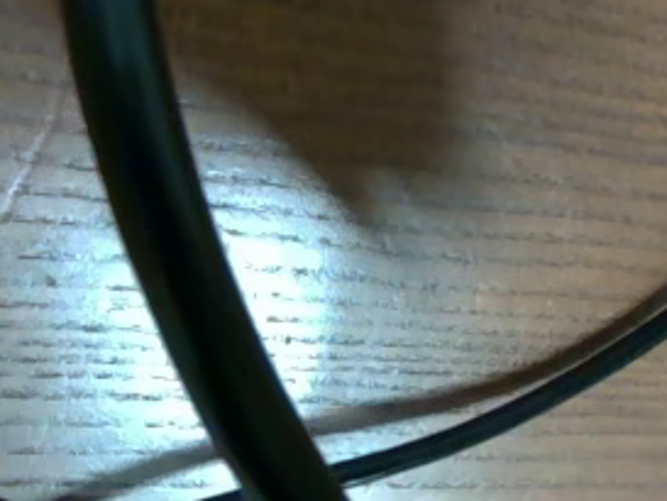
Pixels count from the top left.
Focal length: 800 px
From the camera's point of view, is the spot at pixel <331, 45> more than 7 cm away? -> yes
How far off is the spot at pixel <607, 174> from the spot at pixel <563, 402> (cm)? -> 4.5
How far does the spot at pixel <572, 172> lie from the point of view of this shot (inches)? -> 4.6
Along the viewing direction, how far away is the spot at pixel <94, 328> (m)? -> 0.120
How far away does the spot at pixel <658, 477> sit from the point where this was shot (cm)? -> 15.4
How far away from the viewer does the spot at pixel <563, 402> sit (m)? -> 0.140
